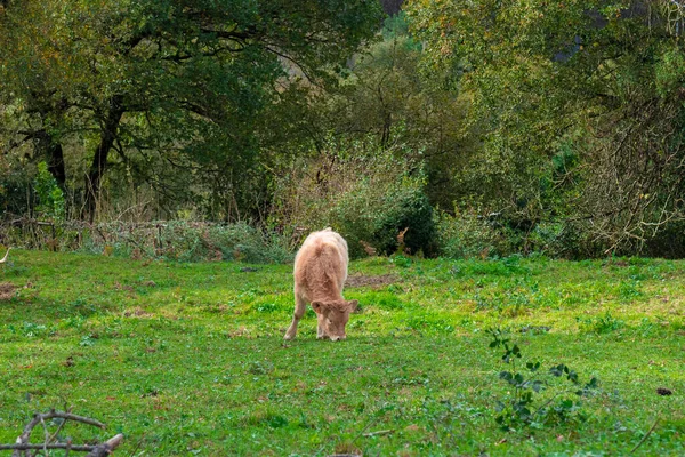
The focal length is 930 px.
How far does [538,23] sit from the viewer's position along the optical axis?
2198 centimetres

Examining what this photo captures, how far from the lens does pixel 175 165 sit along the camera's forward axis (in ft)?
110

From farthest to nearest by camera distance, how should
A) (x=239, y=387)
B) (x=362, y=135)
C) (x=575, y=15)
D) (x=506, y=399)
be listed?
(x=362, y=135) → (x=575, y=15) → (x=239, y=387) → (x=506, y=399)

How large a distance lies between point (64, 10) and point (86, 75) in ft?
8.15

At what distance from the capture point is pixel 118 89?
29266 mm

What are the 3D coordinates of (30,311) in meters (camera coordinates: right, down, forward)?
(-6.14, 1.63, 18.22)

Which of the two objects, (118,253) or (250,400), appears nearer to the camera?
(250,400)

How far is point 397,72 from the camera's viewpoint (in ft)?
137

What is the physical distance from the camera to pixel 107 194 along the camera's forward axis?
94.5ft

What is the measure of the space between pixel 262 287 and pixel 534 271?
6182 mm

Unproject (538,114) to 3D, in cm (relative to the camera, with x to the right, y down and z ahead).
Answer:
(527, -306, 2492)

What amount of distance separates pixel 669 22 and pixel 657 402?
14476 mm

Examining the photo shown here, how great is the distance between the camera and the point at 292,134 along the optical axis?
33688 millimetres

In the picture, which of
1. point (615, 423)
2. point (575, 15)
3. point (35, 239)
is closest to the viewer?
point (615, 423)

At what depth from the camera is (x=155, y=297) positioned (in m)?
20.0

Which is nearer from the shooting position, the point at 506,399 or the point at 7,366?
the point at 506,399

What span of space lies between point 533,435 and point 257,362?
568 centimetres

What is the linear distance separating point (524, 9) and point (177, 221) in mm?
11321

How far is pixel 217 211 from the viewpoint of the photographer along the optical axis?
34.3m

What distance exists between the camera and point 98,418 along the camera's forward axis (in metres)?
9.34

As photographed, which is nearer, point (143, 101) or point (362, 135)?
point (143, 101)

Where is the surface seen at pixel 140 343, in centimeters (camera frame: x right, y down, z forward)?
(-323, 184, 1485)

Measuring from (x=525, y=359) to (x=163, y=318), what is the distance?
7.97 meters
